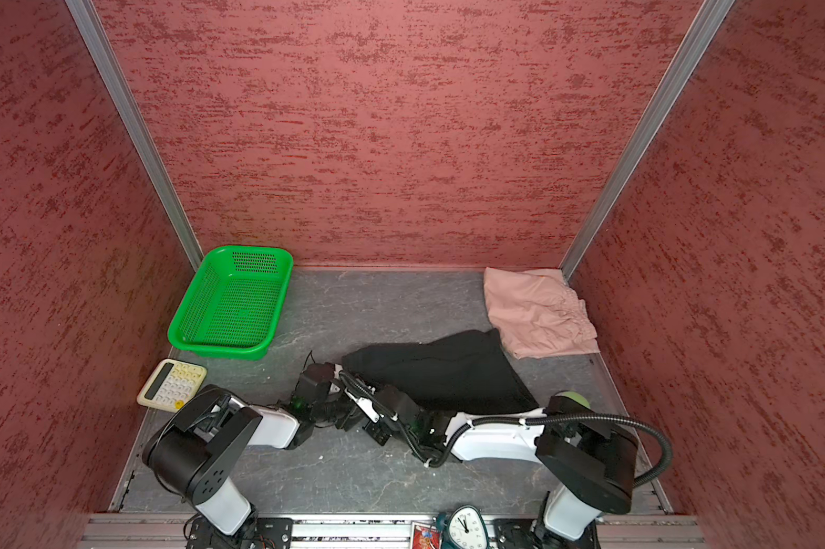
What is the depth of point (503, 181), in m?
1.017
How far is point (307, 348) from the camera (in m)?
1.047
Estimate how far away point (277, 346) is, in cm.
105.1
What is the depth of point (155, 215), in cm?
100.7
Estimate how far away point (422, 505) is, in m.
0.800
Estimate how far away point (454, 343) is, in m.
1.046
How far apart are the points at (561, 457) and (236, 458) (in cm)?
40.7
